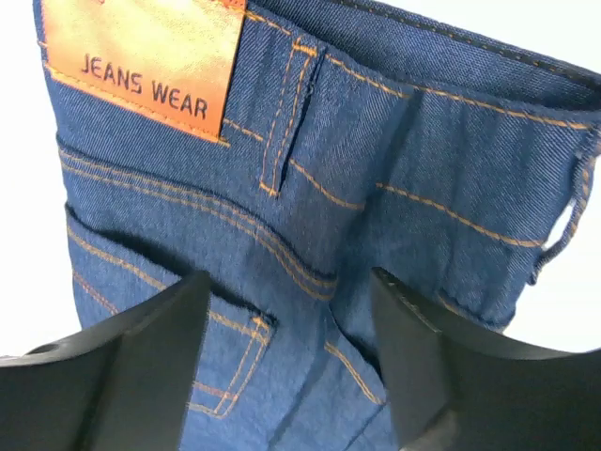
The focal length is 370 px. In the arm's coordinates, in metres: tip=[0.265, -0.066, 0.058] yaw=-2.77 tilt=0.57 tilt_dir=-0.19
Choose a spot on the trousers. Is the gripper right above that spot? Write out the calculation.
Trousers: at (414, 146)
Spot straight below the gripper: (302, 261)
Offset right in the picture ~ 0.035 m
Offset up in the picture ~ 0.052 m
Picture right, in the arm's axes = (cos(yaw), sin(yaw)) = (cos(-2.77), sin(-2.77)) = (-0.932, -0.363)
Picture up, in the arm's axes = (-sin(yaw), cos(yaw)) = (0.363, -0.932)
Move = offset right * picture right + offset up * picture up = 0.035 * (-0.932, -0.363) + 0.052 * (0.363, -0.932) = (-0.014, -0.061) m
Target = tip + move = (0.265, -0.066) + (-0.014, -0.061) = (0.251, -0.127) m
Distance to move = sqrt((-0.014)**2 + (-0.061)**2) = 0.063 m
Lined up (within 0.02 m)? 0.063 >= 0.02, so no
